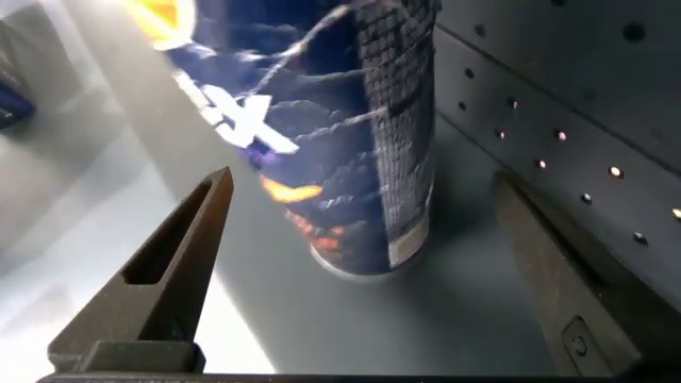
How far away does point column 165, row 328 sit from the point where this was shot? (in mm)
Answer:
approx. 76 mm
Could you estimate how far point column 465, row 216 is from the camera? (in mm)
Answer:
approx. 180 mm
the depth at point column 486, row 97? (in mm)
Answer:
approx. 163 mm
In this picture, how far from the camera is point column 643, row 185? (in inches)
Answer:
approx. 4.9 in
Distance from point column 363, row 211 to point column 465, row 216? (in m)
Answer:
approx. 0.095 m
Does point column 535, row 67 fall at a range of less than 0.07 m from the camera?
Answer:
no
